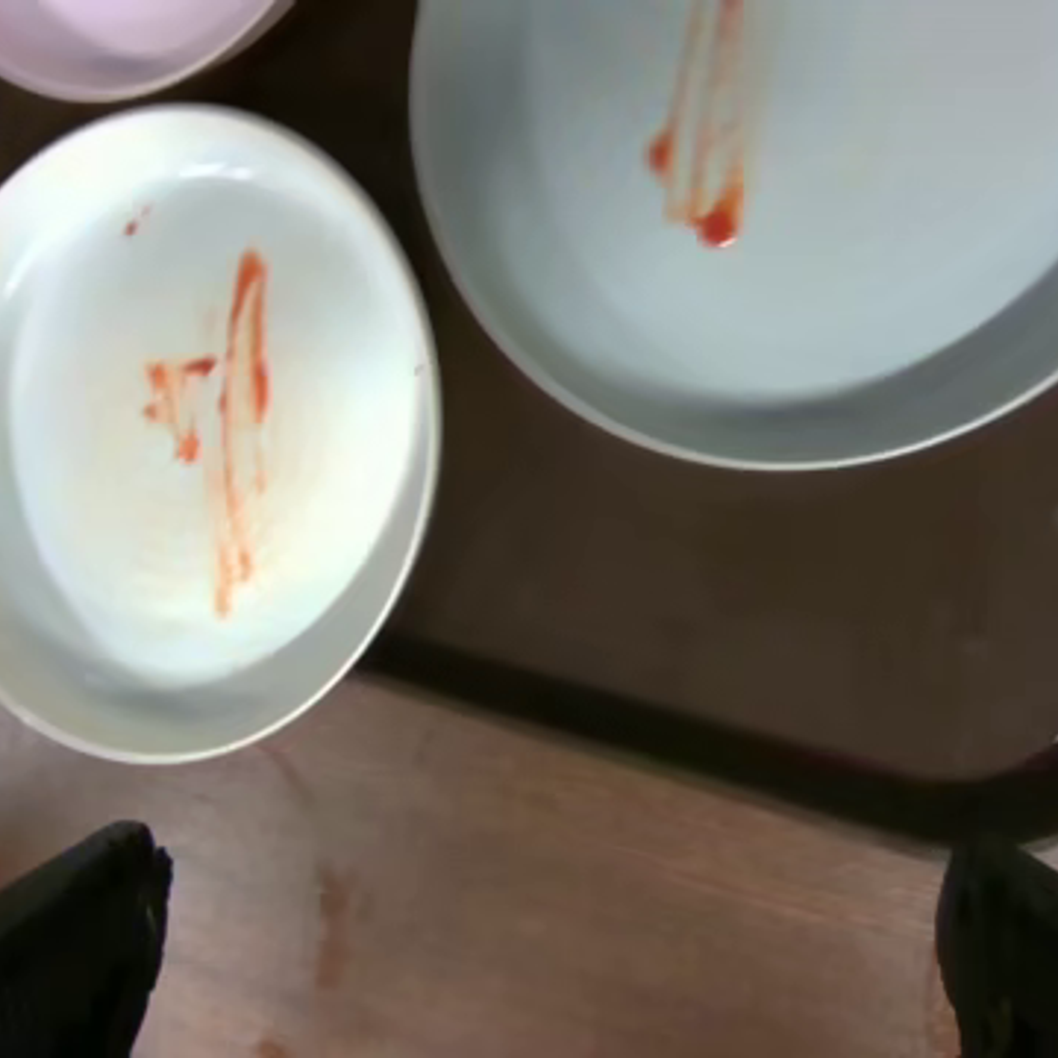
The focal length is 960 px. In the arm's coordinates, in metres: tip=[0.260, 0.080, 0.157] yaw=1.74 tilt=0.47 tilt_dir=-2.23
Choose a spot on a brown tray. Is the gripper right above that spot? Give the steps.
Brown tray: pixel (794, 662)
Spot straight below the gripper: (752, 605)
Gap right in the picture ≈ 0.011 m
Gap up in the picture ≈ -0.014 m
Picture right, in the arm's axes = (cos(yaw), sin(yaw)) = (cos(1.74), sin(1.74)) = (-0.168, 0.986)
Picture up, in the arm's axes = (-sin(yaw), cos(yaw)) = (-0.986, -0.168)
Move = gap right × picture right + gap up × picture up = 0.011 × (-0.168, 0.986) + (-0.014) × (-0.986, -0.168) = (0.012, 0.013) m
New position = tip + move = (0.260, 0.080) + (0.012, 0.013) = (0.272, 0.093) m
Distance to move = √(0.012² + 0.013²) = 0.018 m
Lined up (within 0.02 m)? 0.018 < 0.02, so yes
